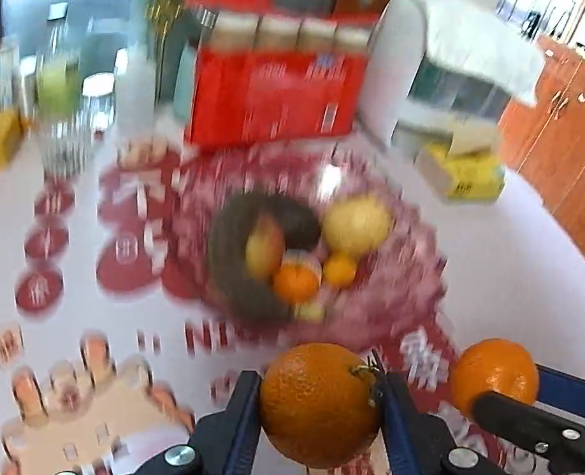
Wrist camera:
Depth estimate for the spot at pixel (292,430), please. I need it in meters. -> 0.10
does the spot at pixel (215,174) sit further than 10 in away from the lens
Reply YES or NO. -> YES.
